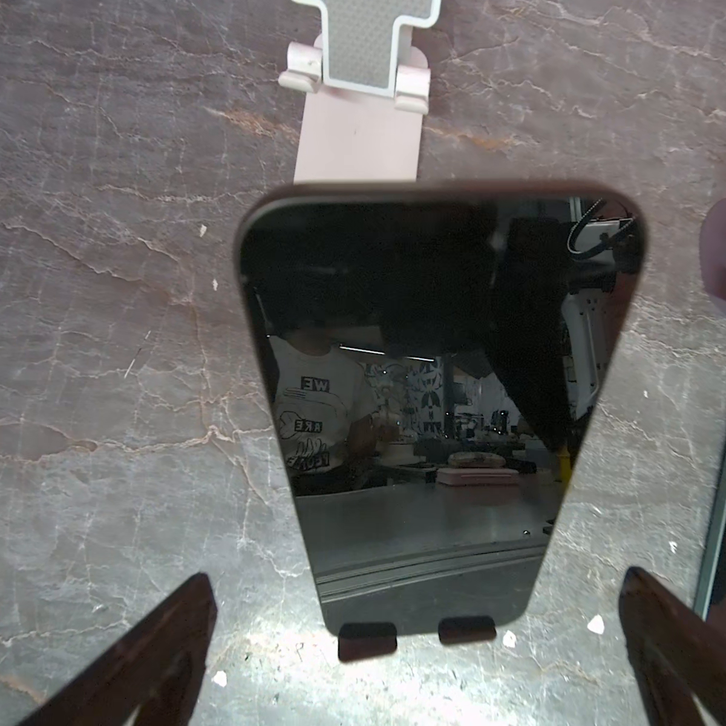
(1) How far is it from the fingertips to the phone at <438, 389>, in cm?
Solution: The distance separating the phone at <438, 389> from the fingertips is 4.6 cm.
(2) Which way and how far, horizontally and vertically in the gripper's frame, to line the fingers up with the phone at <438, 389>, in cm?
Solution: In the gripper frame, pointing the fingers straight at the phone at <438, 389> calls for a shift of 0.4 cm right and 4.5 cm up.
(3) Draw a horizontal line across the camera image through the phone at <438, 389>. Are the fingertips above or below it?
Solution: In the camera image, the fingertips are below the phone at <438, 389>.
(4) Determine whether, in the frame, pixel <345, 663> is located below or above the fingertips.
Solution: In the frame, pixel <345, 663> is below the fingertips.
